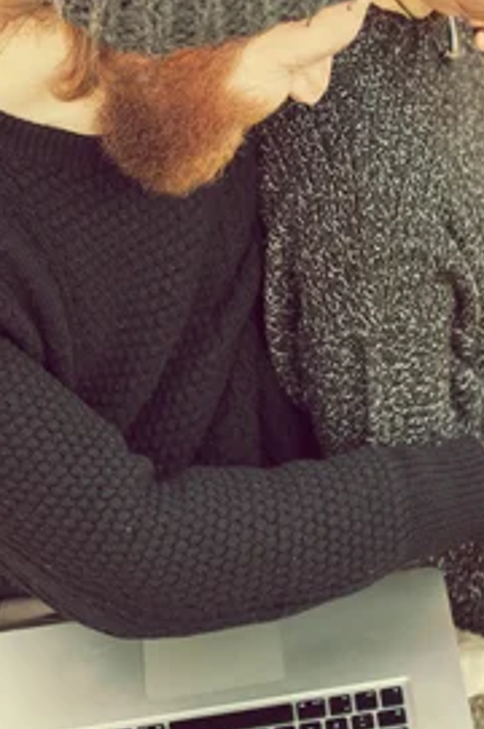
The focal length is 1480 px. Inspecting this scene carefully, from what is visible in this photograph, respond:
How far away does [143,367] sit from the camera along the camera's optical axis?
138 cm

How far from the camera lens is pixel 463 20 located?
4.86ft

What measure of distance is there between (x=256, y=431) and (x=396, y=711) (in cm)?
31

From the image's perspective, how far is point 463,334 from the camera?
5.04ft

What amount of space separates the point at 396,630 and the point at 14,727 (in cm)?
39

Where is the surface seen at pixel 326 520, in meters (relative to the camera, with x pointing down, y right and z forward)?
(0.14, 0.08, 1.34)

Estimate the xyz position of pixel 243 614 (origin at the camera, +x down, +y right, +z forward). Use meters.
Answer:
(0.23, 0.00, 1.34)

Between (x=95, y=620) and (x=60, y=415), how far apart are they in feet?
0.69

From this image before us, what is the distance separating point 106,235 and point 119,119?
168mm

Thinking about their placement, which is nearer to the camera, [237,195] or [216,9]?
[216,9]

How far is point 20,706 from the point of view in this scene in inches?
58.4

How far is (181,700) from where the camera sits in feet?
4.78

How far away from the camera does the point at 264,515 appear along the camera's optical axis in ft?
4.38

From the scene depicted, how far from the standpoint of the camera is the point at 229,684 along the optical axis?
1457 mm

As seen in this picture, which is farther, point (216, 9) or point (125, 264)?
point (125, 264)

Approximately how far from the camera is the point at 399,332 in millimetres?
1455

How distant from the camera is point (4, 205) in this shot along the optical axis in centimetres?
124

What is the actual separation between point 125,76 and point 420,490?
488 mm

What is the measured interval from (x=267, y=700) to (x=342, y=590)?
163 mm

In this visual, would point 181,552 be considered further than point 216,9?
Yes

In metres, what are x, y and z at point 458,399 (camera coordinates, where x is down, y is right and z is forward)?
(0.04, 0.23, 1.54)
